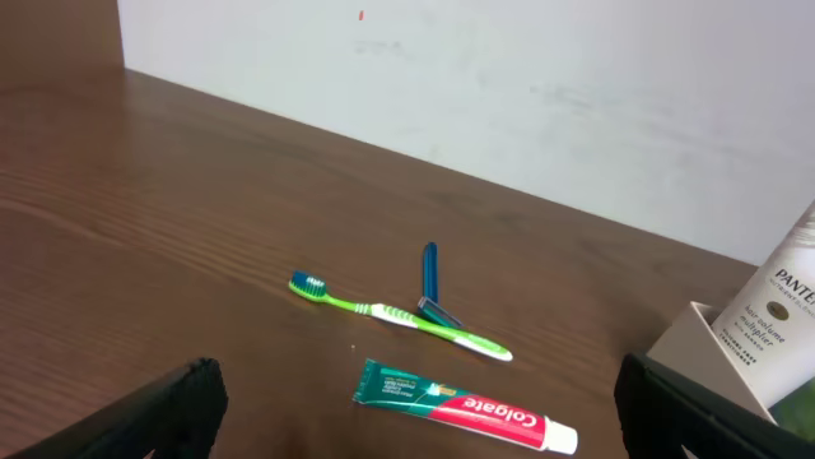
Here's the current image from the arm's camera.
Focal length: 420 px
Operator: Need the left-right offset of the toothbrush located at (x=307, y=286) wrt the fingertips. I need it in millimetres.
Robot: left by 81 mm
Operator: Need the left-right offset of the toothpaste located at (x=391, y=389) wrt the fingertips. I need it in millimetres.
Robot: left by 12 mm
Operator: Need the left-right offset of the white Pantene tube wrt the fingertips. I need it in millimetres.
Robot: right by 213 mm
Operator: how far in front of the tool tip is the white Pantene tube, along the approach
I need it in millimetres.
Robot: about 124 mm
Operator: Along the line the hand is pointing, how far ahead of the fingertips does the toothpaste lie (millimetres)?
Robot: about 125 mm
